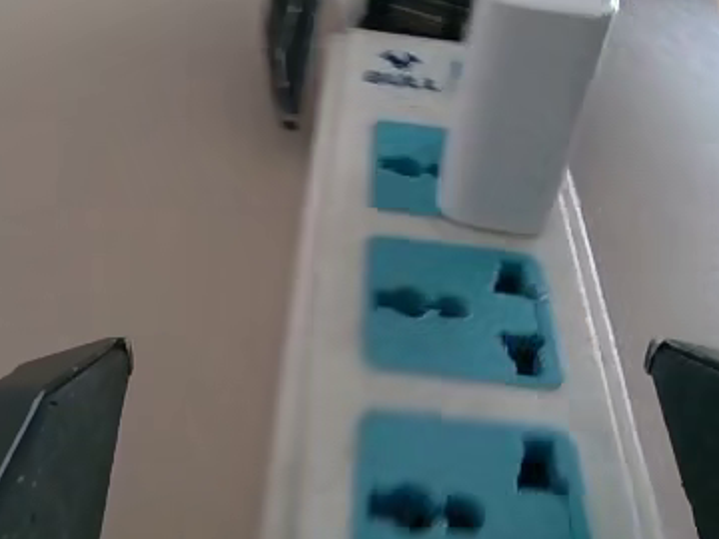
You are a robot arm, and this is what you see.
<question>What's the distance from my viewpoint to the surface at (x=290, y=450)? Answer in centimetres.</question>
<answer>10.8</answer>
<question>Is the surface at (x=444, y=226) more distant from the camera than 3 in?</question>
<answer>Yes</answer>
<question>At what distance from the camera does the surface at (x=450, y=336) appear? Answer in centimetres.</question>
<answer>12.4</answer>
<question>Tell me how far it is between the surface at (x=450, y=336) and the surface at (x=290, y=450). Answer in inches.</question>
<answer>1.3</answer>
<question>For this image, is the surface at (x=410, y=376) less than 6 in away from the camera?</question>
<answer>Yes</answer>
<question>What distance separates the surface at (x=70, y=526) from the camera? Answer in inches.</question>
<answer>3.1</answer>
